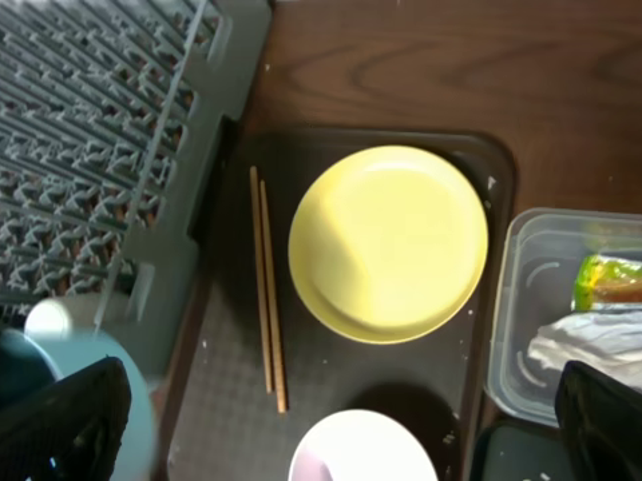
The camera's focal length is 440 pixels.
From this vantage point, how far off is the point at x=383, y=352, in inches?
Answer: 15.4 inches
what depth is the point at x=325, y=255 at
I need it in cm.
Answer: 43.3 centimeters
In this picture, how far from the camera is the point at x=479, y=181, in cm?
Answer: 39.7 centimeters
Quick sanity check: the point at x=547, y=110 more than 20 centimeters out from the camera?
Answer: Yes
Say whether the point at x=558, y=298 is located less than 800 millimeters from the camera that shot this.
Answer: Yes
